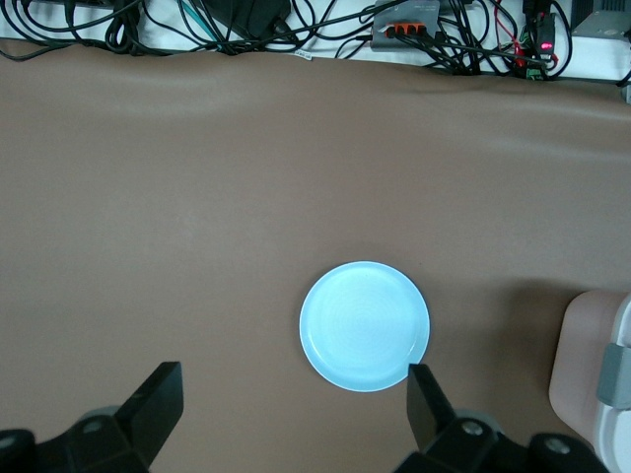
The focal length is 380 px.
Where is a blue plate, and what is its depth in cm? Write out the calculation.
Location: (365, 317)
Edges: (321, 375), (406, 276)
Size in the image = √((406 − 321)² + (375 − 276)²) = 130 px
Actual size ≈ 18.7 cm
Depth = focal length × actual size / size in the image = 380 × 18.7 / 130 = 54.7 cm
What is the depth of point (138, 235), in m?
0.576
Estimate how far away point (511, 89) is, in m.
0.579
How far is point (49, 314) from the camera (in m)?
0.571
